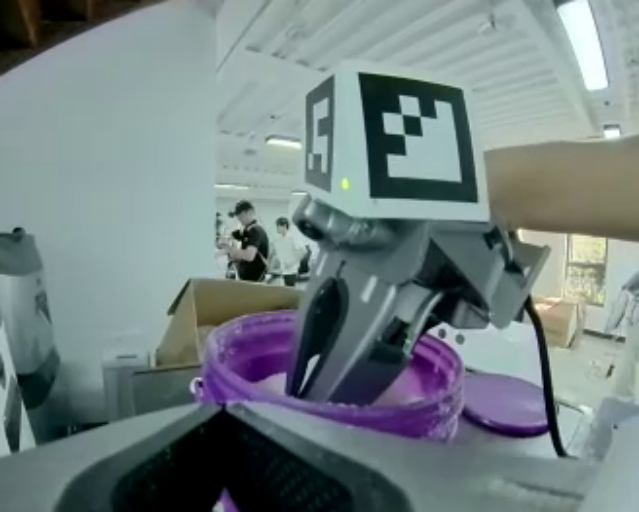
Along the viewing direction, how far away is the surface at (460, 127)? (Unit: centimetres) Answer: approximately 11.8 centimetres
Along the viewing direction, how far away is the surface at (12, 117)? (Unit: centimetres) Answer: approximately 69.0 centimetres
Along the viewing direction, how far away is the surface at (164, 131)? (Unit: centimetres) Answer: approximately 119.0 centimetres
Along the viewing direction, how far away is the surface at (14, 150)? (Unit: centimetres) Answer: approximately 72.0 centimetres
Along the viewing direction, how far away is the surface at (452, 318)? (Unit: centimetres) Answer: approximately 16.7 centimetres
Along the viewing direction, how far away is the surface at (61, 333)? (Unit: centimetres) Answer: approximately 94.4 centimetres
